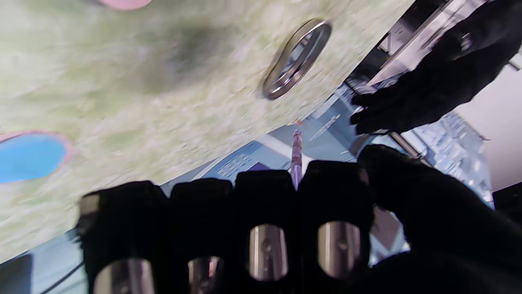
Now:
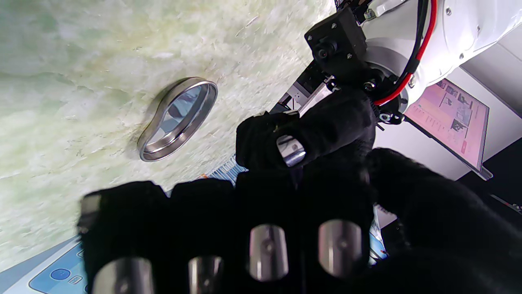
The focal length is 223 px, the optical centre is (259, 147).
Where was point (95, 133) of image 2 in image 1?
[242, 74]
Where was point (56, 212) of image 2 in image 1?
[210, 137]
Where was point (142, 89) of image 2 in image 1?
[278, 33]
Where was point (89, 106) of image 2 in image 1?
[245, 51]
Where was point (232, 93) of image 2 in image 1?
[341, 32]
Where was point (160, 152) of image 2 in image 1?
[278, 93]
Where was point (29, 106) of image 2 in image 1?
[217, 52]
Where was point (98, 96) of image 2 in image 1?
[251, 43]
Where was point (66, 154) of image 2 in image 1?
[225, 91]
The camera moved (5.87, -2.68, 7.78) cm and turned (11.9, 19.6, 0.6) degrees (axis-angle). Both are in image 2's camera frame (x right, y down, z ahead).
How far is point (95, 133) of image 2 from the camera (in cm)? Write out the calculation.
Match in image 1: (242, 74)
Lens distortion: small
Without the rotation = (242, 74) rotated by (-11.9, -19.6, -0.6) degrees = (162, 120)
Disparity in x = 162 - 95 = 67 px
Pixels from centre = 162 - 259 = -97 px
Depth = (focal length × move right - pixels from centre × move ahead) / disparity = (223 × 5.87 - (-97) × 7.78) / 67 = (1309.01 - (-754.66)) / 67 = 2063.67 / 67 = 30.8 cm
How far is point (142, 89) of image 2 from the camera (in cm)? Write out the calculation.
Match in image 1: (278, 33)
Lens distortion: small
Without the rotation = (278, 33) rotated by (-11.9, -19.6, -0.6) degrees = (201, 85)
Disparity in x = 201 - 142 = 59 px
Pixels from centre = 201 - 259 = -58 px
Depth = (focal length × move right - pixels from centre × move ahead) / disparity = (223 × 5.87 - (-58) × 7.78) / 59 = (1309.01 - (-451.24)) / 59 = 1760.25 / 59 = 29.8 cm
